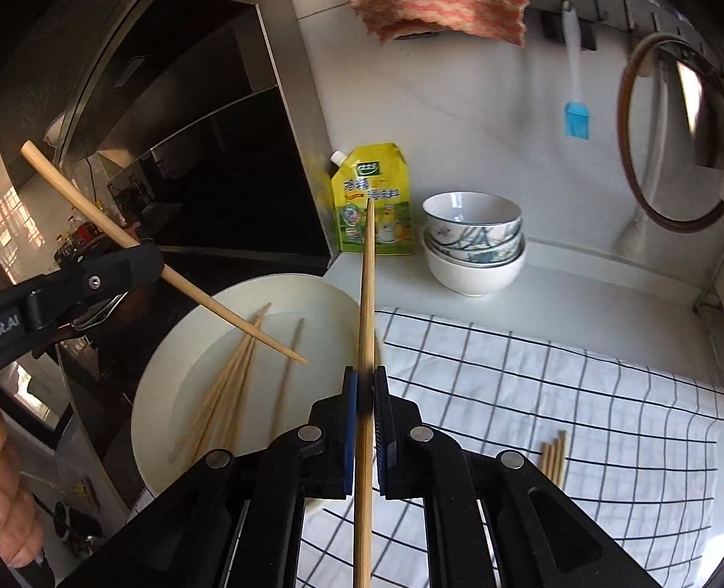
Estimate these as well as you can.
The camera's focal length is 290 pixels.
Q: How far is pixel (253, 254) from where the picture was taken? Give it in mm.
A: Estimated at 550 mm.
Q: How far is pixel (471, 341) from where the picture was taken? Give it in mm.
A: Estimated at 301 mm.
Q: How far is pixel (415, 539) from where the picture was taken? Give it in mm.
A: Estimated at 177 mm.
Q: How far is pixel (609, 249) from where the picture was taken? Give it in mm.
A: Estimated at 314 mm.
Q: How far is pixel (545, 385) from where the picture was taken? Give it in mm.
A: Estimated at 250 mm.
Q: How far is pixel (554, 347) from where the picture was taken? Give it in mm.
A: Estimated at 258 mm.
